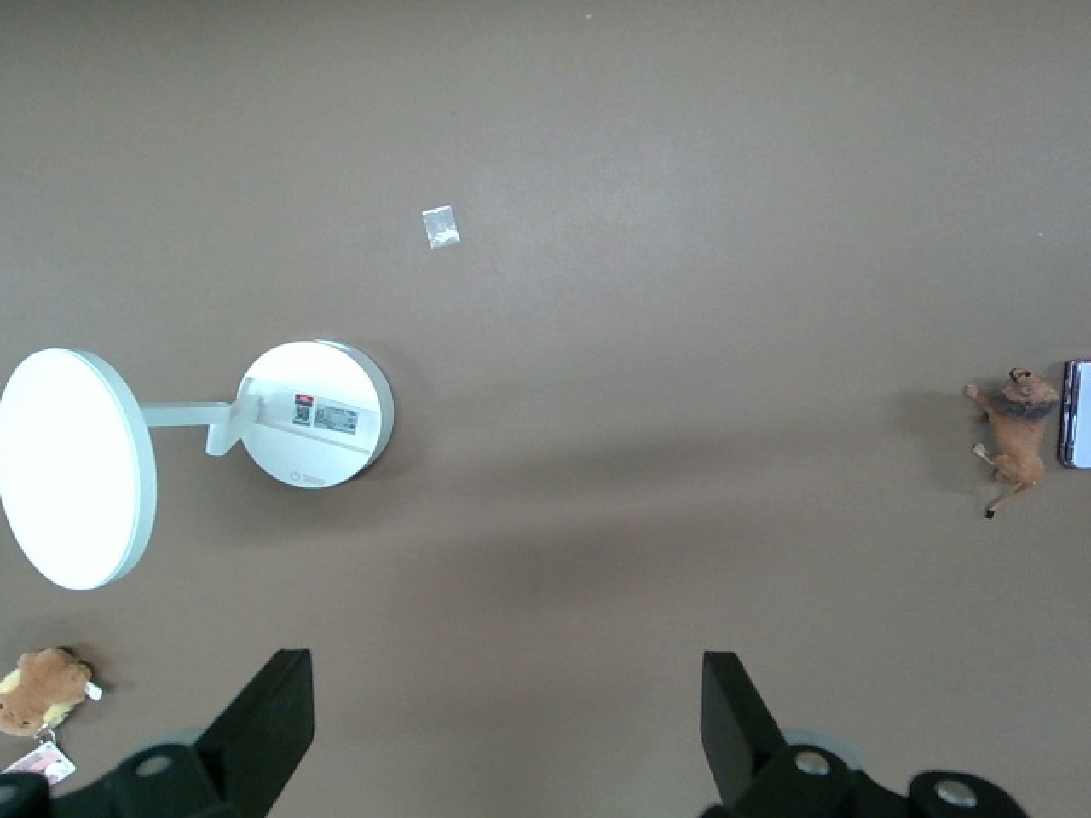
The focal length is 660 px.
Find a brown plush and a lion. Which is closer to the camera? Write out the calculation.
Brown plush: at (43, 685), depth ≈ 56.8 cm
Lion: at (1015, 438), depth ≈ 48.1 cm
Comparison: 48.1 < 56.8
Answer: lion
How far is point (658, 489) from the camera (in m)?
0.547
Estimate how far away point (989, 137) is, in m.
0.497
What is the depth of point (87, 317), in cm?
54.7
